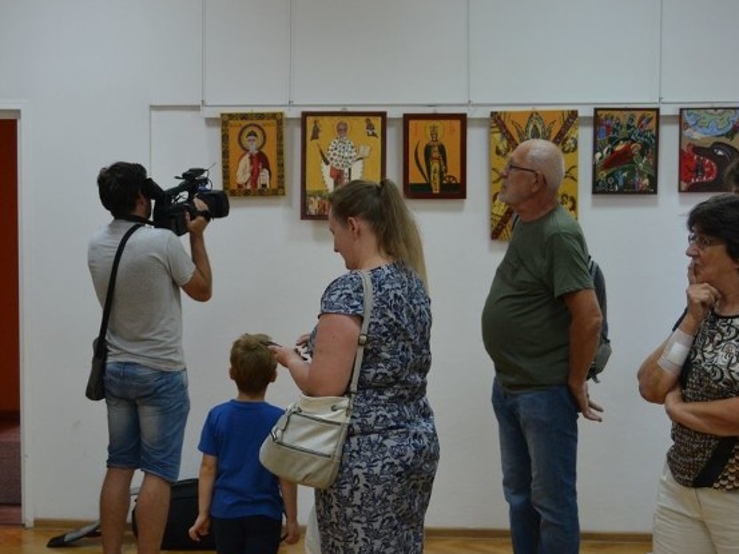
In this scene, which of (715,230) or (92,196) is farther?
(92,196)

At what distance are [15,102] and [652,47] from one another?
3.04 m

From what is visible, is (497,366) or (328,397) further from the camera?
(497,366)

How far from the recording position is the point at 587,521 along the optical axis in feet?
19.0

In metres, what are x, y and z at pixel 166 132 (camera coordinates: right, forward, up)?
(-0.97, 5.85, 0.69)

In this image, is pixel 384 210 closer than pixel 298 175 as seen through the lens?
Yes

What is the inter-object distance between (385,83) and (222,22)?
832mm

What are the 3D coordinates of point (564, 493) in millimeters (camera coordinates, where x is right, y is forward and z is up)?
(676, 4259, -751)

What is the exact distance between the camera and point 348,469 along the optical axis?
3.11m

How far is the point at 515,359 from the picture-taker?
425 centimetres

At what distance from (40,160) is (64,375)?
1052 mm

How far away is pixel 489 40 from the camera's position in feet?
18.9

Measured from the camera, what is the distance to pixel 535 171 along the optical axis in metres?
4.19

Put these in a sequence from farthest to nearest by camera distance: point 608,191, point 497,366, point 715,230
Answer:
point 608,191, point 497,366, point 715,230

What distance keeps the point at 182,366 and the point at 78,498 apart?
1.40m

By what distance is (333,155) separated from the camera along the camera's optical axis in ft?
19.0

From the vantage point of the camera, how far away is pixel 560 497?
4.25 m

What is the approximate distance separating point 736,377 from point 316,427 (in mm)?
1026

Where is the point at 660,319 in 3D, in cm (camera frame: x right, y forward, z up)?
(135, 573, -20)

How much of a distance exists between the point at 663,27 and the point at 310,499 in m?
2.76

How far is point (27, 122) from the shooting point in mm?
5885

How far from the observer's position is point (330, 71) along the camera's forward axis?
228 inches

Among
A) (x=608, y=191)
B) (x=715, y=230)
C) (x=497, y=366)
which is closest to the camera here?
(x=715, y=230)
